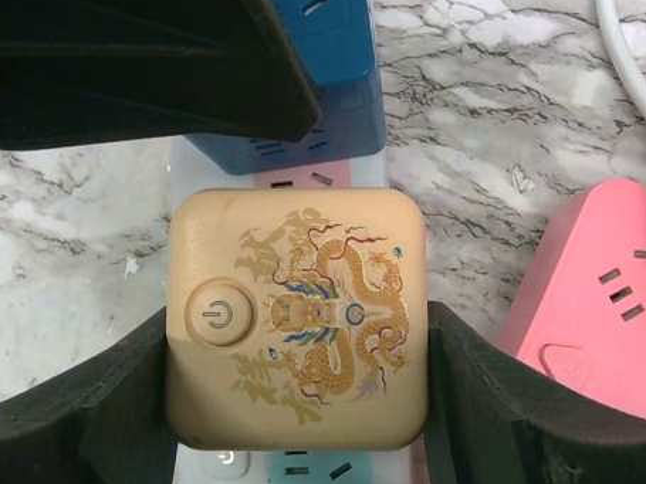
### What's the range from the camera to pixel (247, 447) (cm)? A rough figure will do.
11 cm

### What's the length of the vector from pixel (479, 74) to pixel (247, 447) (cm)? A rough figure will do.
17 cm

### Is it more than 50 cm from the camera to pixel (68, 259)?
No

